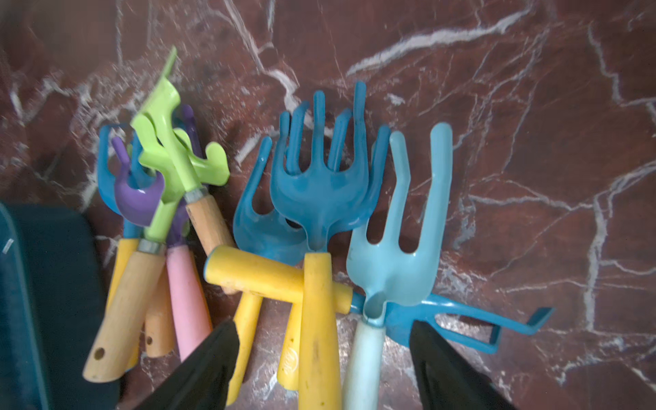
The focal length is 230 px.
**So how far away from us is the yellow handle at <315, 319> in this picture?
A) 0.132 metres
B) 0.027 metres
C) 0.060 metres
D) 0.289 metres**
A) 0.132 metres

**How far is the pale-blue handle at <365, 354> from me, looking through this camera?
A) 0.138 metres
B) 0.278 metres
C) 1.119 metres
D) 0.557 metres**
A) 0.138 metres

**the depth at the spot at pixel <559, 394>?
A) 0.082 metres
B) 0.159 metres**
B) 0.159 metres

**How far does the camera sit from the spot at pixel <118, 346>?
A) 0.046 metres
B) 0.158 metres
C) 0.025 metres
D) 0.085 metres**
B) 0.158 metres

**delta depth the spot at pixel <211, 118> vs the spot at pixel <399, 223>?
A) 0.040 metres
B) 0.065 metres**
B) 0.065 metres

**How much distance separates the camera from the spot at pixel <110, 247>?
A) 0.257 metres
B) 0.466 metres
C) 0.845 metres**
A) 0.257 metres

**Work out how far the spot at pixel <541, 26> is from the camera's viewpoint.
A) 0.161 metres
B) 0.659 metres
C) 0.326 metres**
A) 0.161 metres

